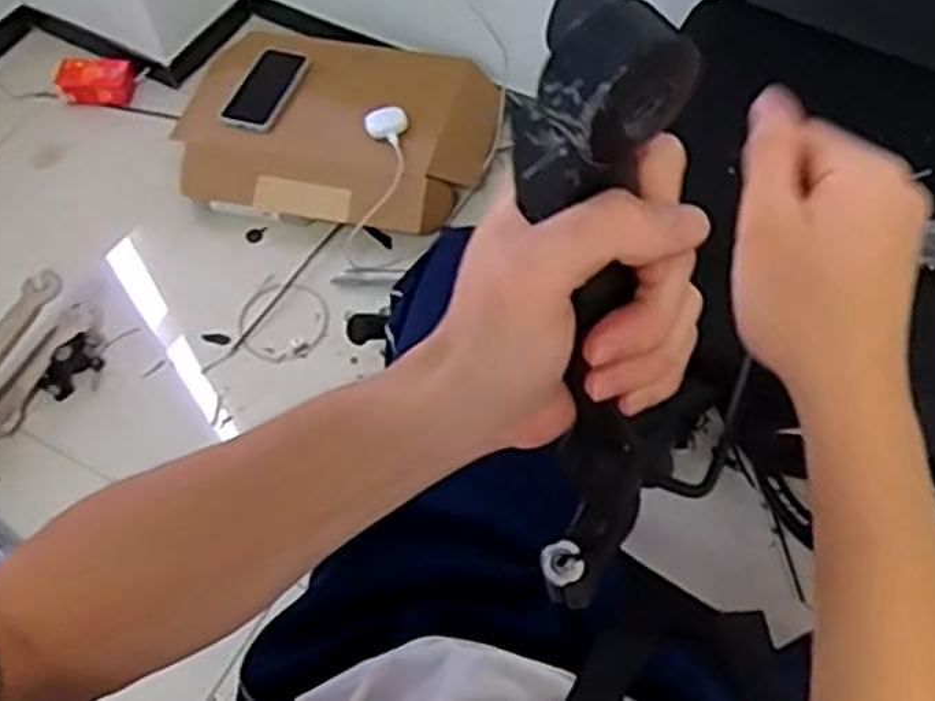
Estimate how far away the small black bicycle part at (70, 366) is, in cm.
121.3
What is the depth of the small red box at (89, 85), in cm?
146.3
